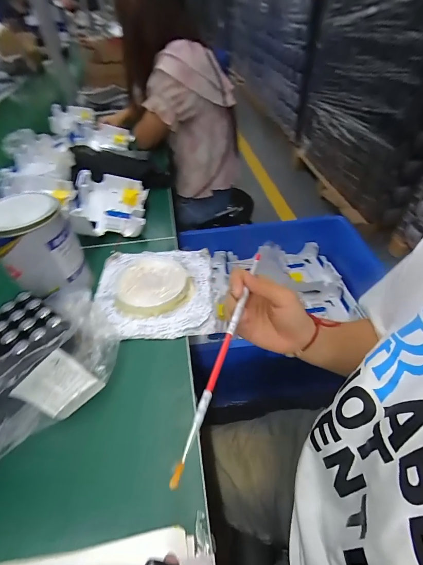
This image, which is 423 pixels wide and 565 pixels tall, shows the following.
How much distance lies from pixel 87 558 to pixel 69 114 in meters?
1.291

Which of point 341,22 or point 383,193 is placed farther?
point 341,22

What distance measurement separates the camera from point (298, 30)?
211.2 centimetres

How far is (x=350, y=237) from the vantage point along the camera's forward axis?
896 millimetres

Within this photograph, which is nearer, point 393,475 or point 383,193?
point 393,475

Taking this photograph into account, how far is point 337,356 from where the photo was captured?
0.383 m

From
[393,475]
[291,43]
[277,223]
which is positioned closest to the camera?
[393,475]

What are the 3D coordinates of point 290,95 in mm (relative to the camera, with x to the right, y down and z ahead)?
(633, -1499, 2359)

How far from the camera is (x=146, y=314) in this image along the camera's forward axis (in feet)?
1.494

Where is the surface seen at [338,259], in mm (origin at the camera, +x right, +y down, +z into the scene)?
(395, -73, 917)

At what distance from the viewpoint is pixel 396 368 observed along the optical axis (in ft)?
0.867

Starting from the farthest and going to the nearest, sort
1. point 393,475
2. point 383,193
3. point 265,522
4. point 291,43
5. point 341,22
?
point 291,43 > point 341,22 > point 383,193 > point 265,522 > point 393,475

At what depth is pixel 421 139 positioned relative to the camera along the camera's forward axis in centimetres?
130.3

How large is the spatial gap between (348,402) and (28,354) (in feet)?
1.117

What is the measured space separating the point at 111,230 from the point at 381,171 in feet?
4.547

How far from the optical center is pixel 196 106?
81.0 centimetres

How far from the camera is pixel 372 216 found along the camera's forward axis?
5.101 feet

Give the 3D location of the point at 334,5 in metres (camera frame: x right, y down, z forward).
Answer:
(0.688, -1.542, 1.643)

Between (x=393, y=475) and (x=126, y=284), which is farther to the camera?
(x=126, y=284)

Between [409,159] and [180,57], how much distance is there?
1165mm

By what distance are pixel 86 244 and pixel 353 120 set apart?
1608 millimetres

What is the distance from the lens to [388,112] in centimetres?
146.6

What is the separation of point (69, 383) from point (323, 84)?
2235mm
